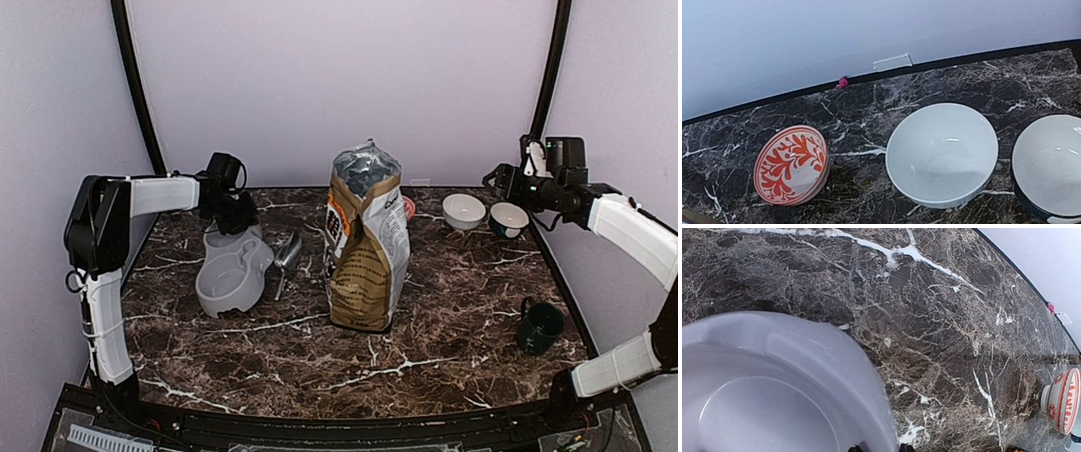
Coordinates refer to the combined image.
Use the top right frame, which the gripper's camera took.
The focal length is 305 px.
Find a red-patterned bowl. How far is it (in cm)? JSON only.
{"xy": [791, 164], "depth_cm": 43.5}
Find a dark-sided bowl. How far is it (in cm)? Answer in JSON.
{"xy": [1064, 166], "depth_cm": 25.9}
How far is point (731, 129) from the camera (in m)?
0.57
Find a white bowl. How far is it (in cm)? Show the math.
Location: (942, 155)
Endpoints: (885, 155), (997, 155)
Size in the image = 997 - 885 = 112 px
Physical size ~ 11.8 cm
Depth = focal length * physical size / size in the image = 305 * 11.8 / 112 = 32.1 cm
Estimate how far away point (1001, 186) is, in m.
0.32
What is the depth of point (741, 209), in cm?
45.2
